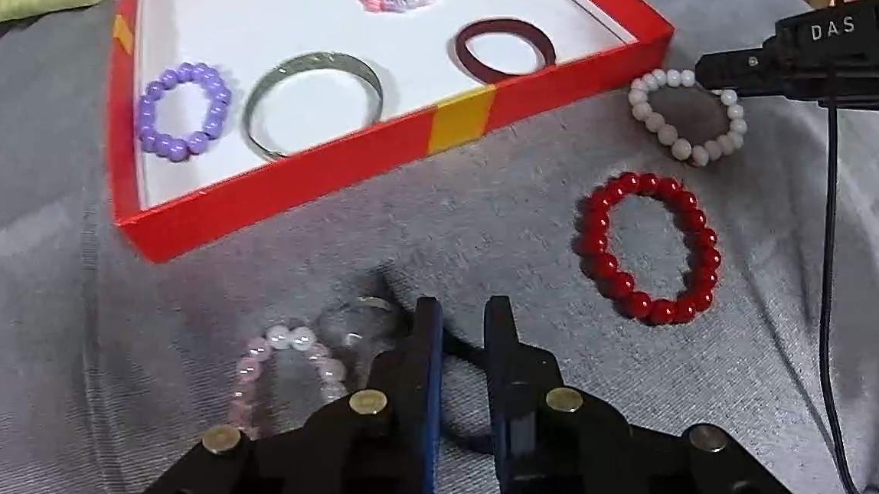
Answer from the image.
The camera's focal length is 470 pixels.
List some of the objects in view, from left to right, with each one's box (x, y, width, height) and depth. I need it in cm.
1. purple bead bracelet: [135, 62, 96, 100], 17.6 cm
2. white bead bracelet: [228, 325, 120, 113], 13.7 cm
3. green bangle: [241, 52, 143, 108], 21.2 cm
4. dark red bangle: [453, 18, 104, 67], 23.4 cm
5. red bead bracelet: [579, 172, 143, 153], 15.7 cm
6. white bead bracelet: [628, 69, 119, 98], 19.9 cm

